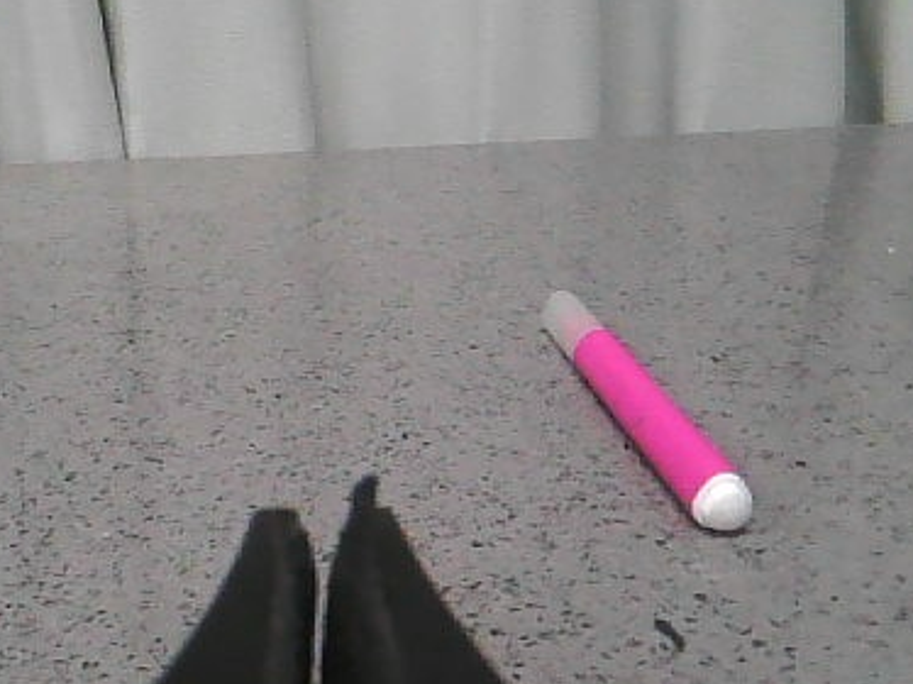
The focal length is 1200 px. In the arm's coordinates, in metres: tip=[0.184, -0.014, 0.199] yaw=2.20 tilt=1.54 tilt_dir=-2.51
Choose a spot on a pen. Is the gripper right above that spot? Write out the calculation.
Pen: pixel (689, 460)
Spot straight below the gripper: below the picture
Gap right in the picture ≈ 0.093 m
Gap up in the picture ≈ 0.170 m
Picture right, in the arm's axes = (cos(yaw), sin(yaw)) = (cos(2.20), sin(2.20)) = (-0.589, 0.808)
Picture up, in the arm's axes = (-sin(yaw), cos(yaw)) = (-0.808, -0.589)
Move = gap right × picture right + gap up × picture up = 0.093 × (-0.589, 0.808) + 0.170 × (-0.808, -0.589) = (-0.192, -0.025) m
New position = tip + move = (0.184, -0.014) + (-0.192, -0.025) = (-0.008, -0.039) m
Length of the move = √((-0.192)² + (-0.025)²) = 0.194 m
Lined up (within 0.02 m)? 0.194 ≥ 0.02, so no
